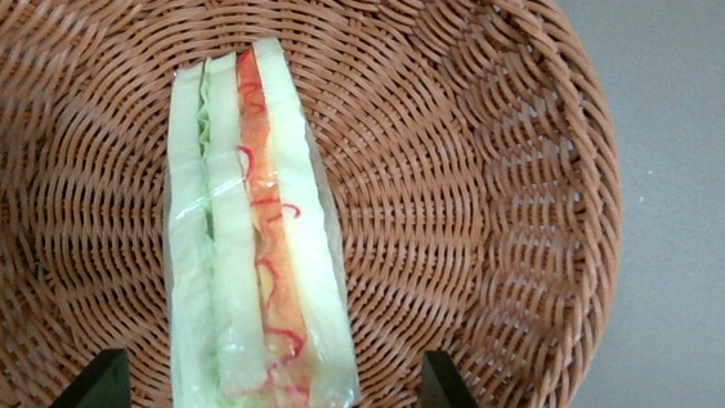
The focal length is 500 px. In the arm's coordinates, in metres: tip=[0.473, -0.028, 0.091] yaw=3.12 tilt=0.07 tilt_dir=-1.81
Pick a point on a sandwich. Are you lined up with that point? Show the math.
Sandwich: at (250, 272)
Where the gripper would land: (279, 360)
Offset right in the image ≈ -0.007 m
Offset up in the image ≈ 0.034 m
Image right, in the arm's axes = (cos(yaw), sin(yaw)) = (cos(3.12), sin(3.12)) = (-1.000, 0.022)
Image up, in the arm's axes = (-sin(yaw), cos(yaw)) = (-0.022, -1.000)
Move = offset right · image right + offset up · image up = -0.007 · (-1.000, 0.022) + 0.034 · (-0.022, -1.000) = (0.006, -0.034) m
New position = tip + move = (0.473, -0.028) + (0.006, -0.034) = (0.479, -0.062) m
Length of the move = √(0.006² + (-0.034)²) = 0.035 m
Lined up (within 0.02 m)? 0.035 ≥ 0.02, so no
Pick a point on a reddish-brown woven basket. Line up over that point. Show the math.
Reddish-brown woven basket: at (493, 155)
Where the gripper would land: (279, 360)
Offset right in the image ≈ 0.095 m
Offset up in the image ≈ 0.066 m
Image right, in the arm's axes = (cos(yaw), sin(yaw)) = (cos(3.12), sin(3.12)) = (-1.000, 0.022)
Image up, in the arm's axes = (-sin(yaw), cos(yaw)) = (-0.022, -1.000)
Move = offset right · image right + offset up · image up = 0.095 · (-1.000, 0.022) + 0.066 · (-0.022, -1.000) = (-0.096, -0.064) m
New position = tip + move = (0.473, -0.028) + (-0.096, -0.064) = (0.377, -0.092) m
Length of the move = √((-0.096)² + (-0.064)²) = 0.115 m
Lined up already (within 0.02 m)? 0.115 ≥ 0.02, so no
